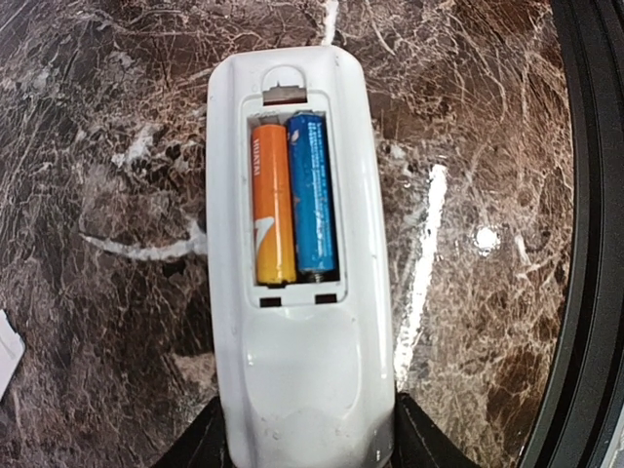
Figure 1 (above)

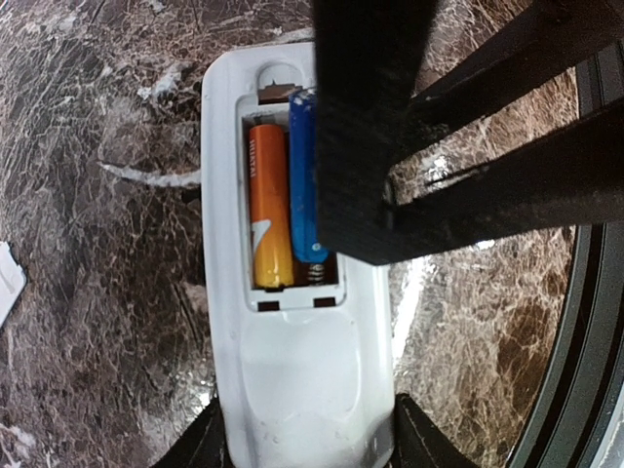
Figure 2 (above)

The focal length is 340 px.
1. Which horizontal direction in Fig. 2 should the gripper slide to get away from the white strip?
right
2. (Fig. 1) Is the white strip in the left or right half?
right
